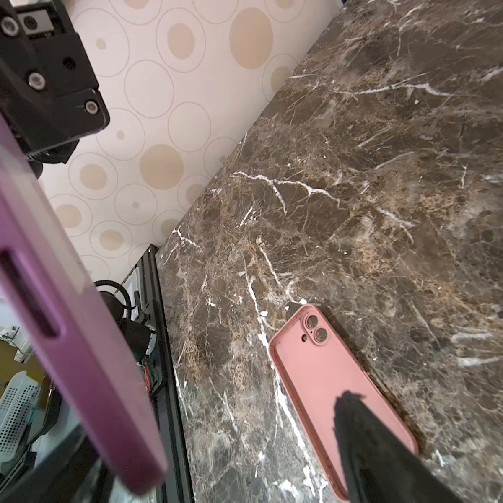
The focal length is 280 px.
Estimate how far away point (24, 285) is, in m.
0.052
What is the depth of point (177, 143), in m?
0.678
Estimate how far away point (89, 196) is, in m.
0.672
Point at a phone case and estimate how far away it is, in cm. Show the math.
Location: (320, 371)
Edges: (299, 419), (367, 375)
Span in the image = sqrt((367 - 299)**2 + (419 - 375)**2) = 81 px
Physical span ~ 7.5 cm
Distance from the camera = focal length * physical span / span in the image = 280 * 7.5 / 81 = 25.9 cm
